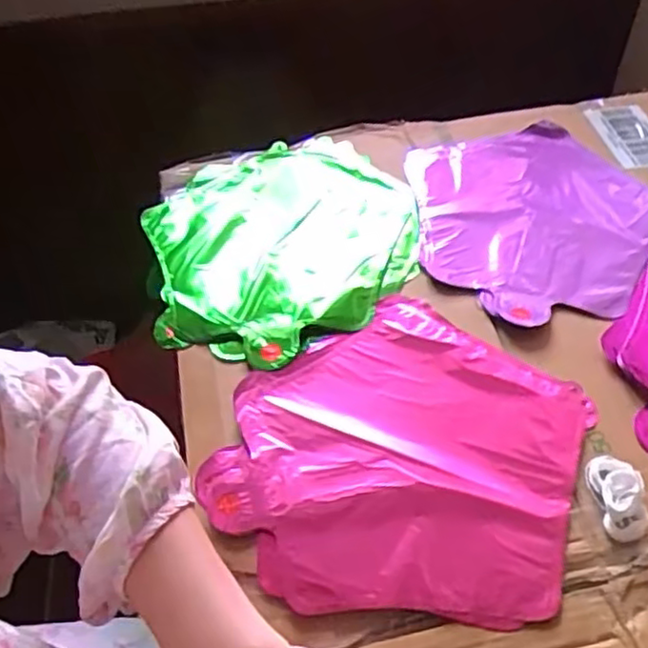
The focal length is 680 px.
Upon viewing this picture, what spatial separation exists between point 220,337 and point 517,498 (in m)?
0.26

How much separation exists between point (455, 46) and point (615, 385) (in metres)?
0.69

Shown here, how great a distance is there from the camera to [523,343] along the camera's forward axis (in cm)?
54.8

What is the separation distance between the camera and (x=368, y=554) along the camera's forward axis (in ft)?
1.42

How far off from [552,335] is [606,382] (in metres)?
0.06

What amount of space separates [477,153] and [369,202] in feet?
0.45

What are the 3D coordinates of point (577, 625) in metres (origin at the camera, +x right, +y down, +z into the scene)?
(0.151, 0.180, 0.407)

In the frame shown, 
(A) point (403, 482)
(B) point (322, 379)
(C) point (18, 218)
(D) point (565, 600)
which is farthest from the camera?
(C) point (18, 218)

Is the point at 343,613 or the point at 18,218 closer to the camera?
the point at 343,613

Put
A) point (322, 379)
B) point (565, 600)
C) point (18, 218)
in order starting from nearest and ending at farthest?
1. point (565, 600)
2. point (322, 379)
3. point (18, 218)

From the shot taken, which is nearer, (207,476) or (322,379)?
(207,476)

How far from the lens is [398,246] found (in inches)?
23.94

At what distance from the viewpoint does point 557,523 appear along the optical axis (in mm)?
443

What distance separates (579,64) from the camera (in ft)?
3.53

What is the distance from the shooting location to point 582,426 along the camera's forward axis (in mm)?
487

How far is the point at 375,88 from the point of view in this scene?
1061mm

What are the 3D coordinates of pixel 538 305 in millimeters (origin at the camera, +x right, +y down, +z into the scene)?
(174, -15, 553)

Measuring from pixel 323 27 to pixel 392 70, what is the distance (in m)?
0.14

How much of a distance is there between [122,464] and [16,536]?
0.435 ft

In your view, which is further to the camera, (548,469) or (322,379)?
(322,379)

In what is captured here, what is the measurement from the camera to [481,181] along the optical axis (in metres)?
0.65

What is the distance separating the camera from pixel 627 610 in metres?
0.41

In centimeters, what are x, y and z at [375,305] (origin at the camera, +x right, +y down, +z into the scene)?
(4.3, -1.5, 56.1)
